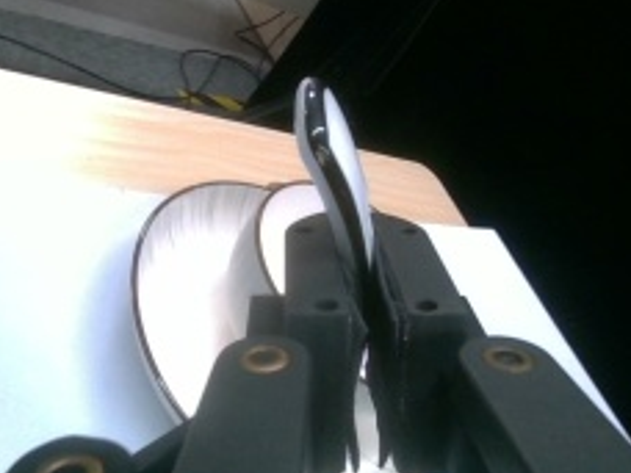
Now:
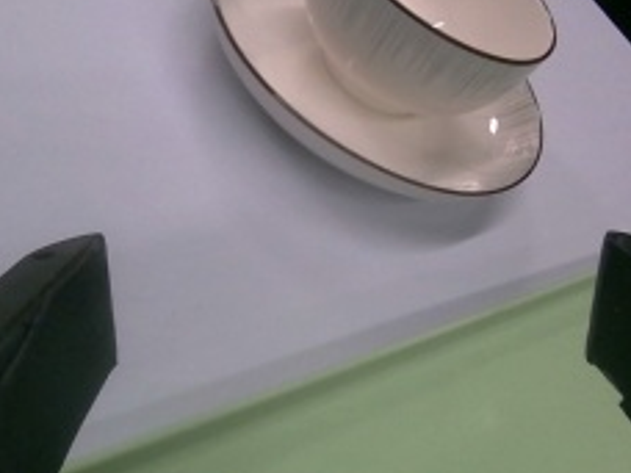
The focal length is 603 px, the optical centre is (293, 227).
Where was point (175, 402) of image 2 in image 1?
out of view
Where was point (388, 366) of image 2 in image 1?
out of view
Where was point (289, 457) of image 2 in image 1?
out of view
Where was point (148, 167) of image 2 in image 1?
hidden
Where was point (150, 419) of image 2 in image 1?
out of view
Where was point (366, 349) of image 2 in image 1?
out of view
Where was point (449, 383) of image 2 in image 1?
out of view
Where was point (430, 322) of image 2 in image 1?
out of view
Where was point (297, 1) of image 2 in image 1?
[221, 260]
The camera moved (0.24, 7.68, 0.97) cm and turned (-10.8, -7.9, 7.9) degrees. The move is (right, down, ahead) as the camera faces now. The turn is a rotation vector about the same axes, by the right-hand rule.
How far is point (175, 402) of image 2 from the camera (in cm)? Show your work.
Match in image 1: out of view, so can't triangulate
Depth by eye ≈ 18.2 cm
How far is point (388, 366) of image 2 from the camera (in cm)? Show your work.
Match in image 1: out of view, so can't triangulate
Depth by eye ≈ 21.5 cm
